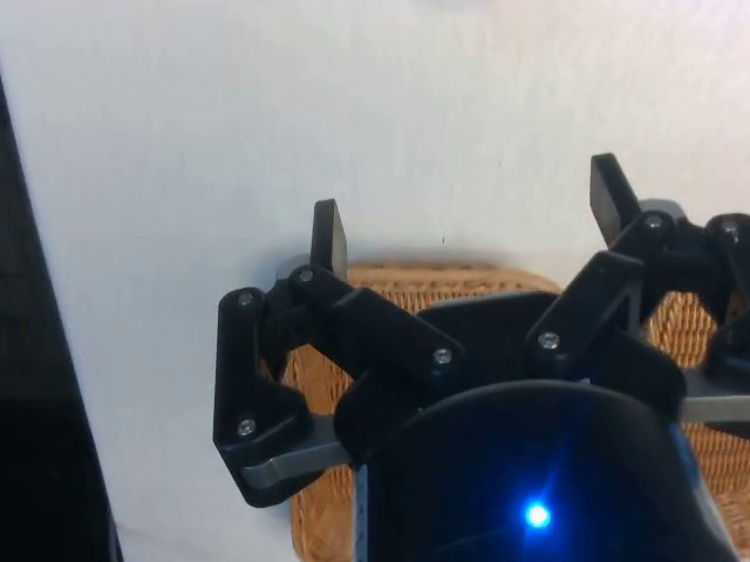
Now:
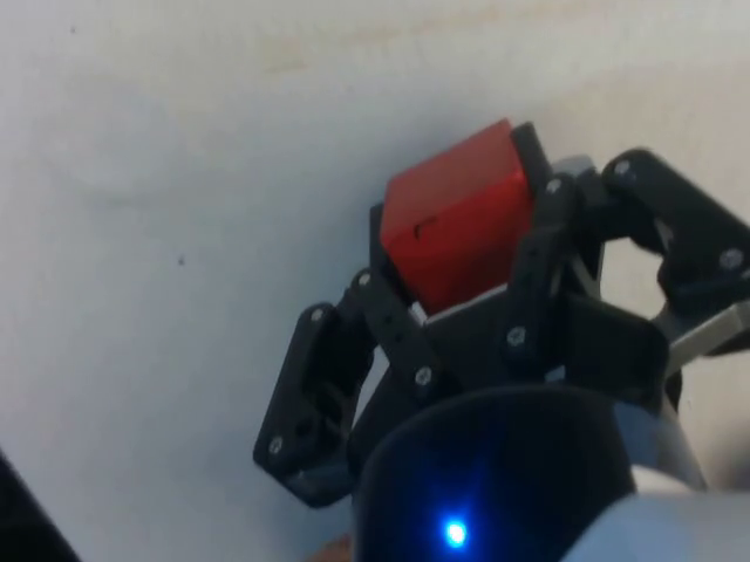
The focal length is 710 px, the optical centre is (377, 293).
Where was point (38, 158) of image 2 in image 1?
out of view
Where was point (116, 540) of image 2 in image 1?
[105, 272]
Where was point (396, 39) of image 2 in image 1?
out of view
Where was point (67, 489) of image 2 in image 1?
[76, 211]
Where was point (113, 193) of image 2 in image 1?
out of view
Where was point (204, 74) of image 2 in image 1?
out of view
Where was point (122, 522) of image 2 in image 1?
[117, 254]
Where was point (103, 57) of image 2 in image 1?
out of view
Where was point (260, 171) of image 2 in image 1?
out of view
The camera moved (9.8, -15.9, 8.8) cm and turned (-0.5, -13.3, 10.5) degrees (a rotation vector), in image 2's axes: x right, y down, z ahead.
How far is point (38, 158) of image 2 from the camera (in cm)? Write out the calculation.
Match in image 1: out of view, so can't triangulate
Estimated depth ≈ 33.4 cm
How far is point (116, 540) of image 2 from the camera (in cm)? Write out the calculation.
Match in image 1: (105, 272)
Lens distortion: small
Without the rotation = (105, 272) rotated by (0.5, 13.3, -10.5) degrees = (281, 300)
Parallax in y = 300 − 540 = -240 px
Pixels from centre = 300 − 293 = 7 px
Depth = (focal length × move down − pixels from centre × move ahead) ÷ parallax = (710 × (-15.9) − 7 × 8.8) ÷ (-240) = (-11289 − 61.6) ÷ (-240) = -11350.6 ÷ (-240) = 47.3 cm
